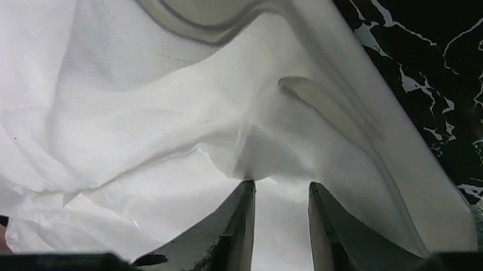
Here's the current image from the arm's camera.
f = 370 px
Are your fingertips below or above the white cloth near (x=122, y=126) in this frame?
below
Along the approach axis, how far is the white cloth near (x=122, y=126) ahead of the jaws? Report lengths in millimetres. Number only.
50
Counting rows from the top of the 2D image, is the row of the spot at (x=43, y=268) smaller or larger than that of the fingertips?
larger
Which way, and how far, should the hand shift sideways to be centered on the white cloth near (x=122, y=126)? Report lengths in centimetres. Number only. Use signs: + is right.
-8.3
